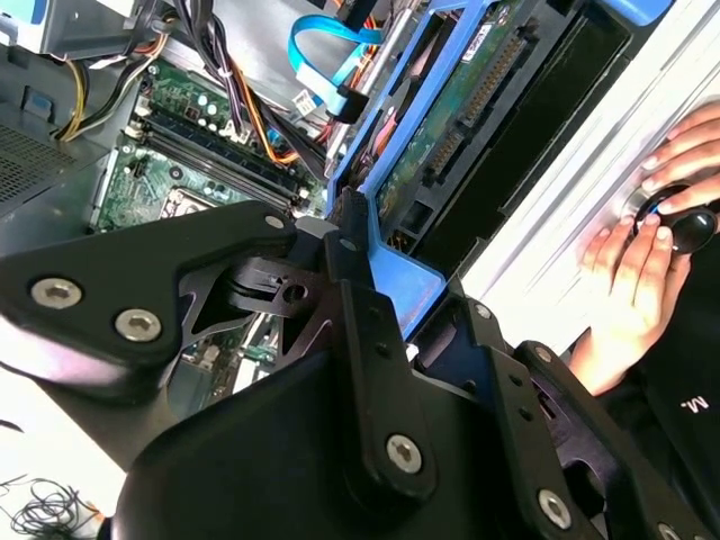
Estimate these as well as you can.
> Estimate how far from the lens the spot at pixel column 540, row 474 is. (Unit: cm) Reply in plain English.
Roughly 7.3 cm.
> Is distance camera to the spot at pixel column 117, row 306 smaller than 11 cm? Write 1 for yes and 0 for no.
1
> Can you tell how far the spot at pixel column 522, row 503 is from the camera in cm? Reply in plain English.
Close to 6.6 cm.
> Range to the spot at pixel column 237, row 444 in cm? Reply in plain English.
6.1 cm from the camera.
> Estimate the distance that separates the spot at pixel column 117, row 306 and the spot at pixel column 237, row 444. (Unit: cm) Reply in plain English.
About 2.8 cm.
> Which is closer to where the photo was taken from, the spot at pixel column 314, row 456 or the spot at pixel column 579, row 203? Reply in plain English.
The spot at pixel column 314, row 456, by the look of it.
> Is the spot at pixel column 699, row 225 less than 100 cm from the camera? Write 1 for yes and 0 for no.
1
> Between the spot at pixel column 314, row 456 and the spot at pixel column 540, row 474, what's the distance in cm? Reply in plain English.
My estimate is 3.8 cm.
